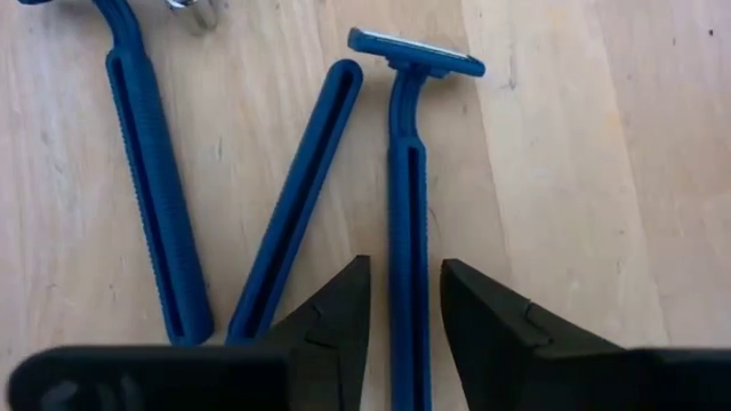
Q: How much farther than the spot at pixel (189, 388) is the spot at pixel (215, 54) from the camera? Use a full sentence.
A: In this image, the spot at pixel (215, 54) is behind the spot at pixel (189, 388) by roughly 0.079 metres.
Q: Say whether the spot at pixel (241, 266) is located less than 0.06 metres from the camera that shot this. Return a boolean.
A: false
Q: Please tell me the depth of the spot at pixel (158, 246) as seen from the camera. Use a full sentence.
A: The spot at pixel (158, 246) has a depth from the camera of 0.101 metres.
